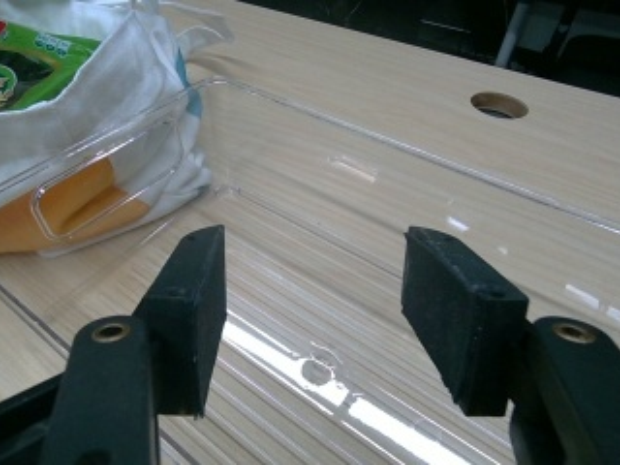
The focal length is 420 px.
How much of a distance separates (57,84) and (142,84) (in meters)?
0.076

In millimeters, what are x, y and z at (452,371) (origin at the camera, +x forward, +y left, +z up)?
(84, -28, -27)

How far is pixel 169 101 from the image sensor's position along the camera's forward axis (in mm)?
222

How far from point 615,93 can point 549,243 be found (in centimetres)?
79.6

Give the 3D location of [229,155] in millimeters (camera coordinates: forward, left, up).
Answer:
(311, 60, 57)

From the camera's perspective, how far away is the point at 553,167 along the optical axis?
326mm

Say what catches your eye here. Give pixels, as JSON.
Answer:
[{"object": "clear plastic bin", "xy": [111, 146]}]

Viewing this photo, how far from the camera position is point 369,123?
355 millimetres

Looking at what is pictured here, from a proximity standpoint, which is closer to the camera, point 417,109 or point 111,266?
point 111,266

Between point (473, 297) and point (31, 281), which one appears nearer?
point (473, 297)

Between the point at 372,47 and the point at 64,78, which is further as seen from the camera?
the point at 372,47

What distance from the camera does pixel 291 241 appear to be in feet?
0.830

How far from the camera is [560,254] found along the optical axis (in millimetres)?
261

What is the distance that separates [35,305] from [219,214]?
11.4 centimetres

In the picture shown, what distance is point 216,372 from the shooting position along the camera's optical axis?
7.50 inches

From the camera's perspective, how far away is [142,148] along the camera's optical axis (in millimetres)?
224

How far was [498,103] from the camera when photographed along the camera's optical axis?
403 millimetres

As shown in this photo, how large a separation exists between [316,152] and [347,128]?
43mm
